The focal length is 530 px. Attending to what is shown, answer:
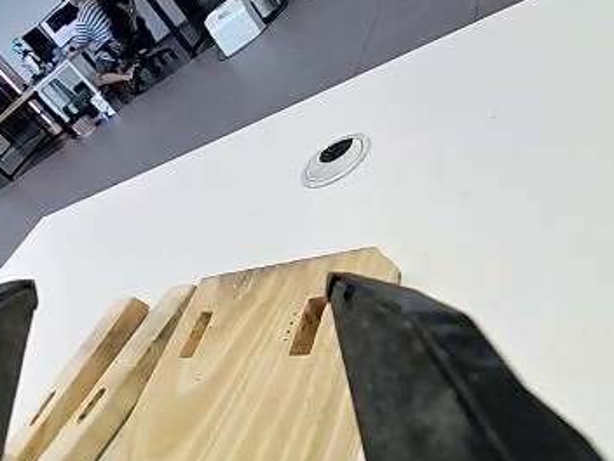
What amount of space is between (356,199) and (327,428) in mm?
199

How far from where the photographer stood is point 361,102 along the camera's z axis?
49.4 cm

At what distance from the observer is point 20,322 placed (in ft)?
0.28

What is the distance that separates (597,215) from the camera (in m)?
0.28

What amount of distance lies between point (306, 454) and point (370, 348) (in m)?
0.15

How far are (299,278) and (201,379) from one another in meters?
0.08

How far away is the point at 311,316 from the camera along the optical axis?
0.940 feet

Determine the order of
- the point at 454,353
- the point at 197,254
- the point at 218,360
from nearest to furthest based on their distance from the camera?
the point at 454,353, the point at 218,360, the point at 197,254

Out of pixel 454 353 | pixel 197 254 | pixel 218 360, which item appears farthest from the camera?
pixel 197 254

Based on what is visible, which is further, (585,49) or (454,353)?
(585,49)

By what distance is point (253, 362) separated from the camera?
282 mm

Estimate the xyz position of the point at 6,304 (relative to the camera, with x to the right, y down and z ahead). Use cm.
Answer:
(-5.0, 1.3, 8.1)

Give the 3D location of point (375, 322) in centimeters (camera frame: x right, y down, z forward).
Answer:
(1.0, 1.4, 8.6)

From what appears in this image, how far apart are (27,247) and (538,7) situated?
802 mm

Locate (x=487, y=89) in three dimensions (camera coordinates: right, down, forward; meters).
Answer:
(0.120, -0.096, 0.398)

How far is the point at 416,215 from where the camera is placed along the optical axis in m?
0.35

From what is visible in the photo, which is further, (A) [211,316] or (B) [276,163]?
(B) [276,163]

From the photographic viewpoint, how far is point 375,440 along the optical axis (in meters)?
0.09

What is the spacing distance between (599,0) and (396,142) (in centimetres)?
15.0

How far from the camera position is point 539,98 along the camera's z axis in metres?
0.36

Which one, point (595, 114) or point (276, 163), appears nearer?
point (595, 114)

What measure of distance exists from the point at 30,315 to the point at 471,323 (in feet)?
0.24

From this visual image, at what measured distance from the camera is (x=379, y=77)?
0.51 m
